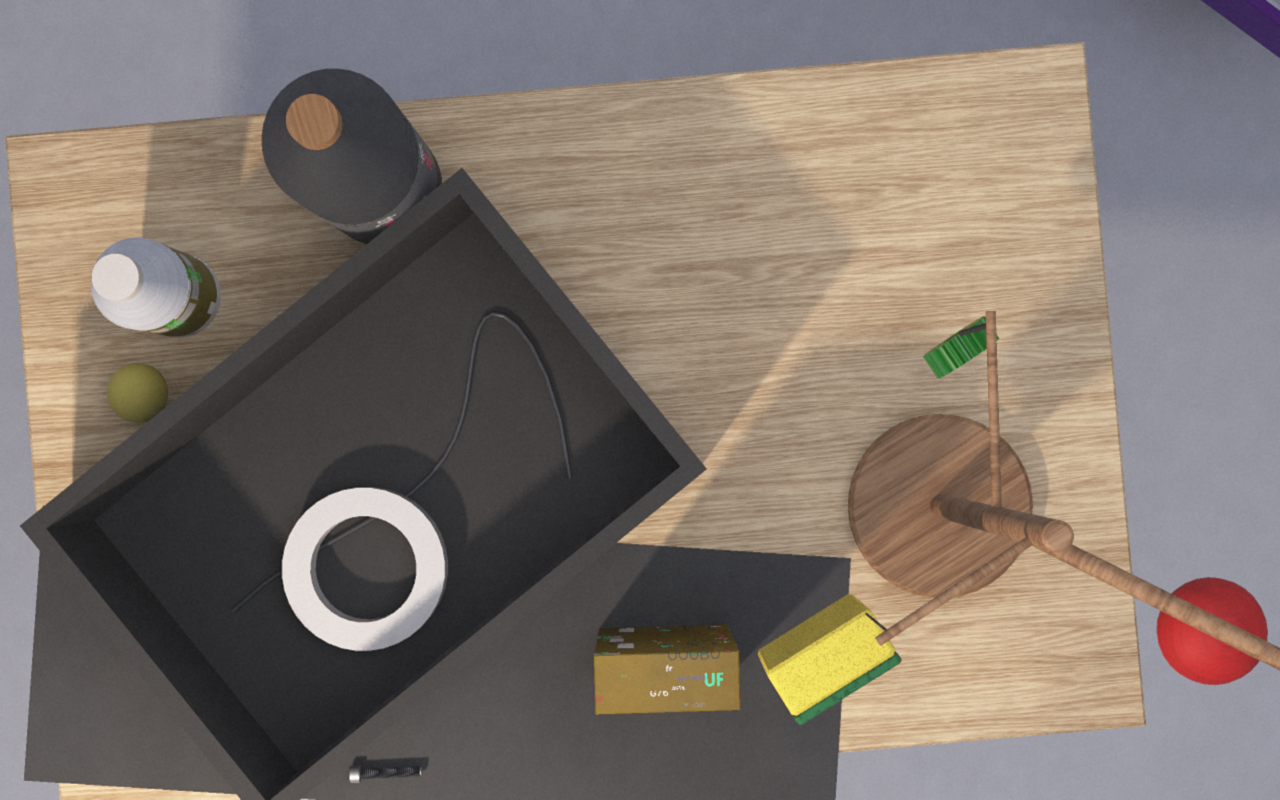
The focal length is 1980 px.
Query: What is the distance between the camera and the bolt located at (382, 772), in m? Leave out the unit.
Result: 1.43
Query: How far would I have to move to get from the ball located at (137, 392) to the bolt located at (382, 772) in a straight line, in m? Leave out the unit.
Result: 0.32
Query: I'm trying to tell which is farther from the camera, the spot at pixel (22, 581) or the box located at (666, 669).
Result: spot at pixel (22, 581)
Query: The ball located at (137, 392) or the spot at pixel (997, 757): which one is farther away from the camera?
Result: spot at pixel (997, 757)
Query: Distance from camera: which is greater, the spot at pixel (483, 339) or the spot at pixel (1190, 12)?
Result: spot at pixel (1190, 12)
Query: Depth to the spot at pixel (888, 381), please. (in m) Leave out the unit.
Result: 1.44
